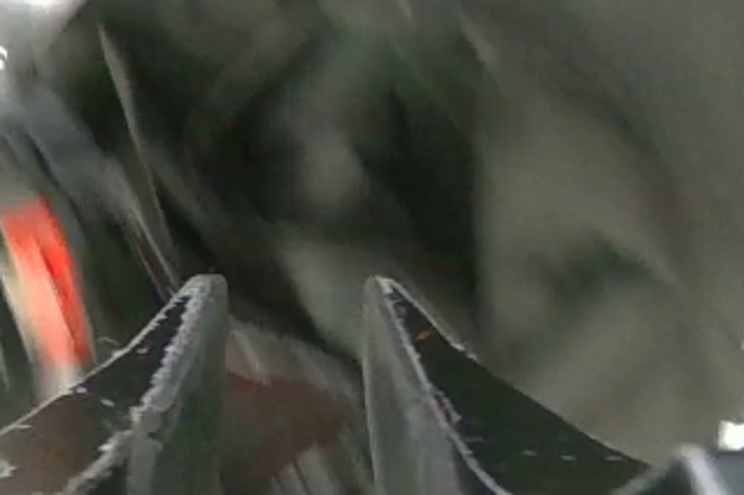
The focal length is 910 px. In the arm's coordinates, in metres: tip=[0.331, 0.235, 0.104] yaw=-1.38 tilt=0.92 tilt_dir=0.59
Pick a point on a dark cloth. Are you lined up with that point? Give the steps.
Dark cloth: pixel (473, 10)
Where the gripper would land, going straight down: (458, 241)
Offset right in the picture: about 0.004 m
Offset up in the picture: about 0.057 m
Picture right, in the arm's axes = (cos(yaw), sin(yaw)) = (cos(-1.38), sin(-1.38)) = (0.190, -0.982)
Picture up, in the arm's axes = (-sin(yaw), cos(yaw)) = (0.982, 0.190)
Move = offset right * picture right + offset up * picture up = 0.004 * (0.190, -0.982) + 0.057 * (0.982, 0.190) = (0.057, 0.007) m
Goal = tip + move = (0.331, 0.235) + (0.057, 0.007) = (0.388, 0.242) m
Distance to move = sqrt(0.057^2 + 0.007^2) = 0.057 m
Lined up (within 0.02 m)? 0.057 >= 0.02, so no
